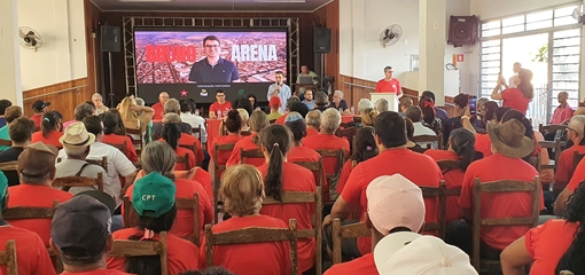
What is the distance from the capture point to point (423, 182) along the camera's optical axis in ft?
11.1

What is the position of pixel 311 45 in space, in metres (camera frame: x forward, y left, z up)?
(17.00, -0.57, 2.76)

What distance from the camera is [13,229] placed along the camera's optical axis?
7.62ft

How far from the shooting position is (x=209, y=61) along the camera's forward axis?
1554 cm

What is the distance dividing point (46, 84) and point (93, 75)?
3.97ft

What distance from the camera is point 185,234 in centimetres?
318

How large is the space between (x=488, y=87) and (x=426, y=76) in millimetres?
4849

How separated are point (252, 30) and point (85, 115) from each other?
32.4ft

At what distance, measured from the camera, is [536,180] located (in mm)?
3212

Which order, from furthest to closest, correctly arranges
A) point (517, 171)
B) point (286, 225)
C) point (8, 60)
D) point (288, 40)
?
point (288, 40), point (8, 60), point (517, 171), point (286, 225)

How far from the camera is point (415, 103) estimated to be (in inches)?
515

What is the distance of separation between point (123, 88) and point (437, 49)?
1020cm

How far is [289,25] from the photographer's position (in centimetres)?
1605

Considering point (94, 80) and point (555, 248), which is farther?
point (94, 80)

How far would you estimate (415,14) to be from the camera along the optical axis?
14328mm

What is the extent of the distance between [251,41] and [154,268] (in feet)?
45.1

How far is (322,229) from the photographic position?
138 inches

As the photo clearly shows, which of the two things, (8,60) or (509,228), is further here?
(8,60)

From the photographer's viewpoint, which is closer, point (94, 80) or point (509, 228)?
point (509, 228)

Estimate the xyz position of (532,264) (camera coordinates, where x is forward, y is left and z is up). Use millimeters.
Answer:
(2174, -920, -485)

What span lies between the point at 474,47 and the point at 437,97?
5.31 meters

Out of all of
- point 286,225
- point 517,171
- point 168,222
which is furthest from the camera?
point 517,171

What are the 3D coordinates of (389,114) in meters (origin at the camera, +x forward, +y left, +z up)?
(3.63, -0.62, 0.15)
